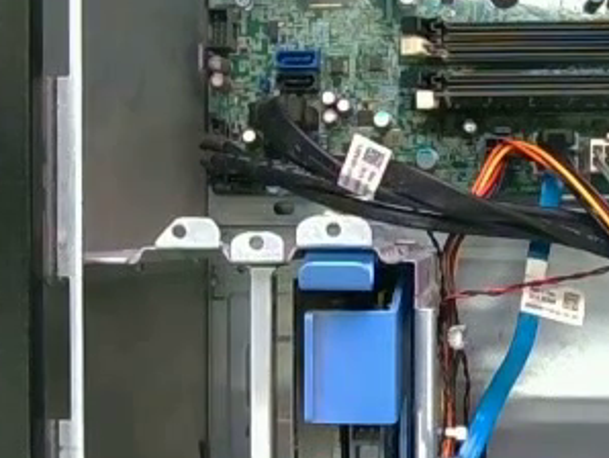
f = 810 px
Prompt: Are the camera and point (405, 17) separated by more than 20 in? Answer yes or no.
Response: no

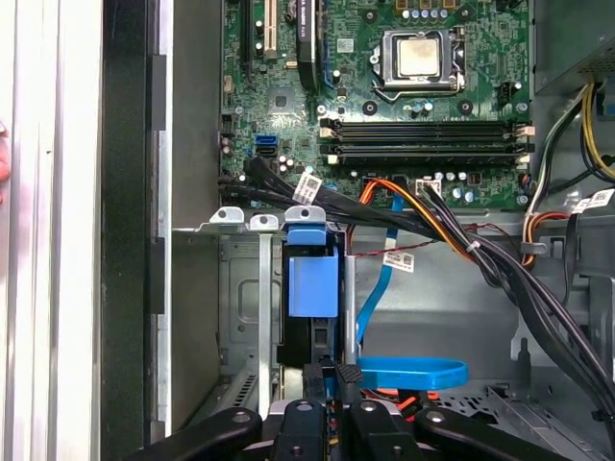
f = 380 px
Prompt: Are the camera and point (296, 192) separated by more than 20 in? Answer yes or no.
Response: no

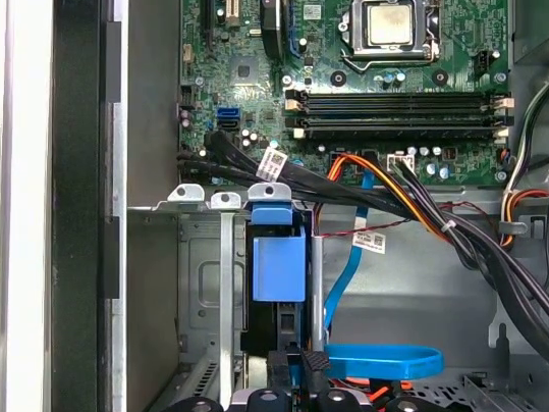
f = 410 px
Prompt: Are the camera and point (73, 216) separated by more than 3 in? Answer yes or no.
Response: yes

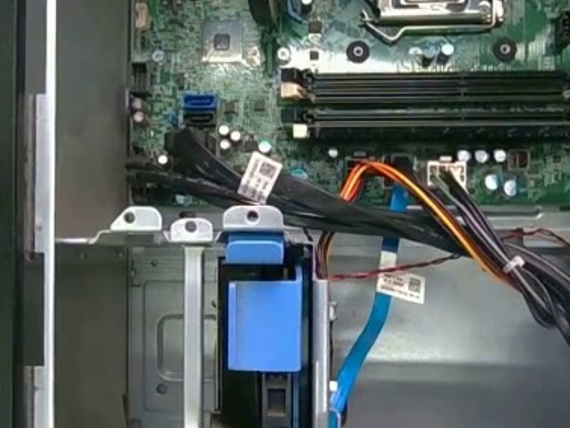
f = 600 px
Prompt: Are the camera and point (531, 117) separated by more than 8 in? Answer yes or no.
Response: yes

